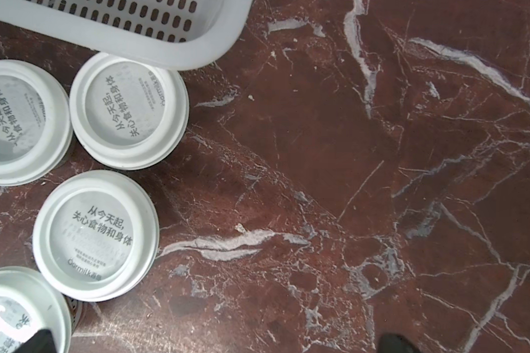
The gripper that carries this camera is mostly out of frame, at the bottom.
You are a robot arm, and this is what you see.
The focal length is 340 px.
How far from the tips of my gripper is the yogurt lid located at 95,226? Roughly is fine. Write numbers in words.

thirteen centimetres

